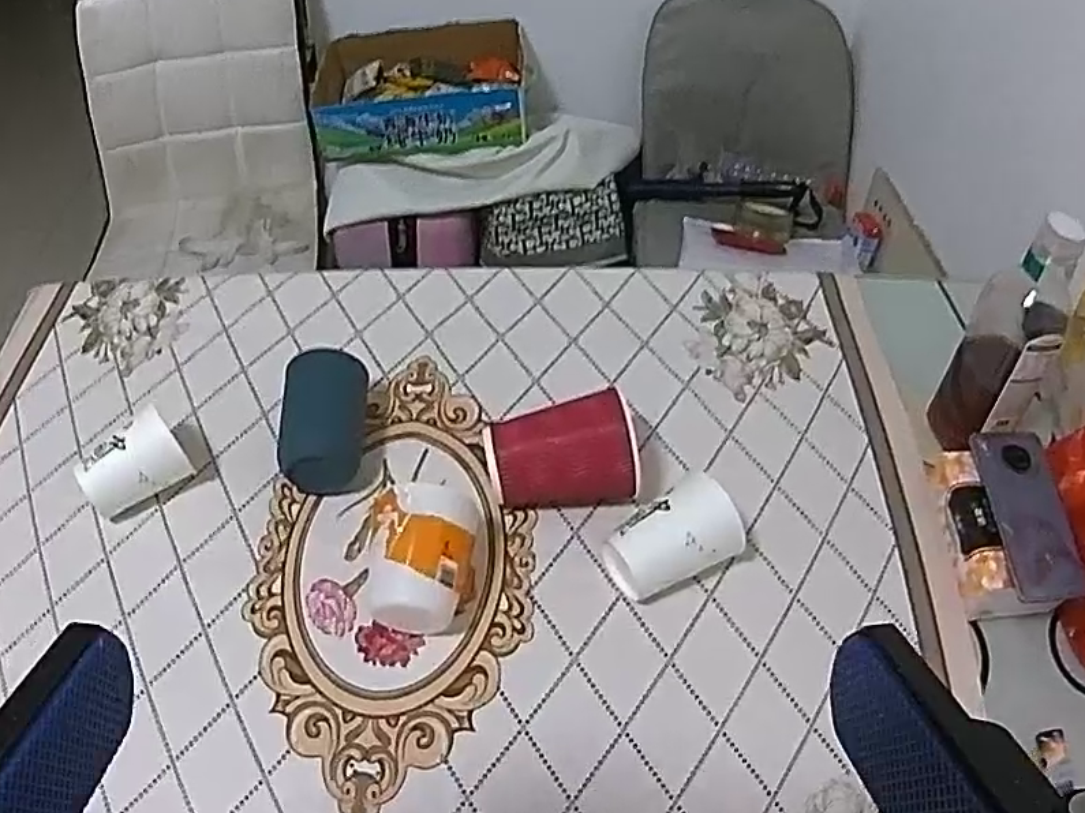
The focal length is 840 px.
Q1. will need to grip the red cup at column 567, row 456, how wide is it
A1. 78 mm

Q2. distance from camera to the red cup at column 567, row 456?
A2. 618 mm

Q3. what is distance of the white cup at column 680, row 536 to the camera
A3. 576 mm

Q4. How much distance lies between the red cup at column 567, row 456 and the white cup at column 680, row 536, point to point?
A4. 103 mm

